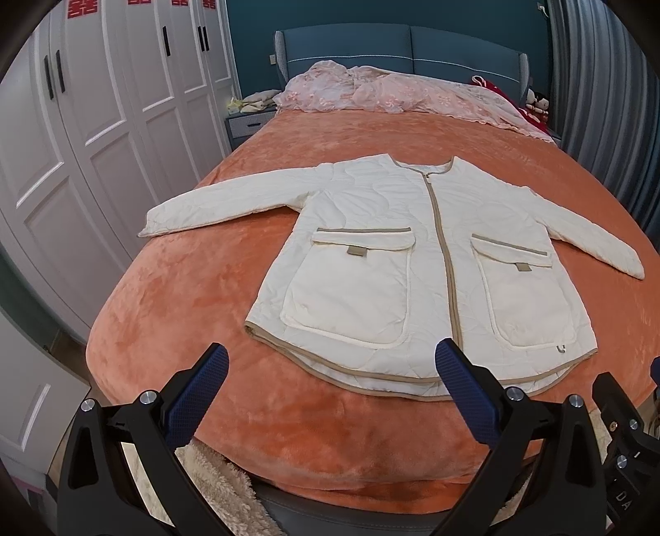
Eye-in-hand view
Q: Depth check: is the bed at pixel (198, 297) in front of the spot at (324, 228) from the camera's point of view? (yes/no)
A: yes
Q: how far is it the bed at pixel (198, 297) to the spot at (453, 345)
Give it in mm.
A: roughly 345 mm
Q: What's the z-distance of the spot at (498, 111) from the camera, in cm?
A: roughly 105 cm
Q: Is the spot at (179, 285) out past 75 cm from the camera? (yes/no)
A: no
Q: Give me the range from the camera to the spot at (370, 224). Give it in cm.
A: roughly 40 cm
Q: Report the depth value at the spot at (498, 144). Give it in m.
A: roughly 0.83 m
